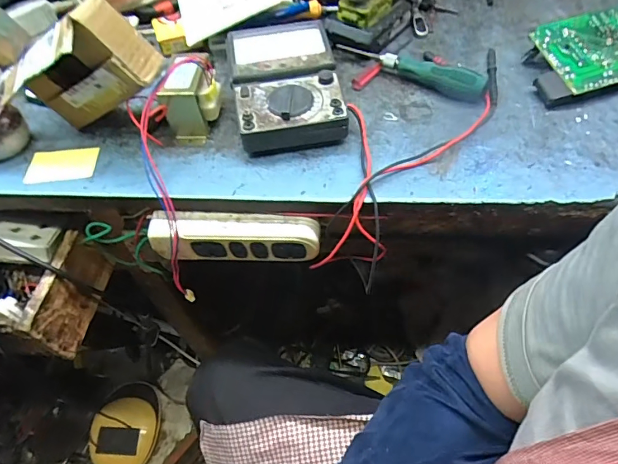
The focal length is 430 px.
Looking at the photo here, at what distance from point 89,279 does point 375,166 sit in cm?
38.7

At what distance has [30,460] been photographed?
0.956 meters

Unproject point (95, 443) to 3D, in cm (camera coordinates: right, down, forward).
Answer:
(-44.1, 43.7, 89.4)

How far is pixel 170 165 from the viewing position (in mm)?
444

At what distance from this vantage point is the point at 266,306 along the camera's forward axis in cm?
107.7

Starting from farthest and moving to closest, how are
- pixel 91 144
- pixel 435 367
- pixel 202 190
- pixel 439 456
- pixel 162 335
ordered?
pixel 162 335 > pixel 91 144 > pixel 202 190 > pixel 435 367 > pixel 439 456

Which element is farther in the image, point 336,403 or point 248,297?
point 248,297

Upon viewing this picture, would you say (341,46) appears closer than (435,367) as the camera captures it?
No

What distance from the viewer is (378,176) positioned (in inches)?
16.34

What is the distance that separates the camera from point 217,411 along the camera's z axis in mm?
530

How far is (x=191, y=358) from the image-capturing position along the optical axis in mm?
988

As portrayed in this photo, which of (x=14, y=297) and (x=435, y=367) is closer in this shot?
(x=435, y=367)

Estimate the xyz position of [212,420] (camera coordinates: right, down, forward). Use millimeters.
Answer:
(-120, 232, 536)

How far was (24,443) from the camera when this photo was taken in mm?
951

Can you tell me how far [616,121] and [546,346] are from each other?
0.309 m

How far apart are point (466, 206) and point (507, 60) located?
0.232m

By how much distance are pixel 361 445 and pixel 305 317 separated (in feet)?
2.495

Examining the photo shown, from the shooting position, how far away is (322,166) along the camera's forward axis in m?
0.434

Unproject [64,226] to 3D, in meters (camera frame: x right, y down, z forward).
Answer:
(-0.292, -0.006, 0.517)

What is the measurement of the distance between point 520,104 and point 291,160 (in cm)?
25.5

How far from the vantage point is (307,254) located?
45.4 centimetres

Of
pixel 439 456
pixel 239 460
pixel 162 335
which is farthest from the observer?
pixel 162 335

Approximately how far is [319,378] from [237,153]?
1.020 feet
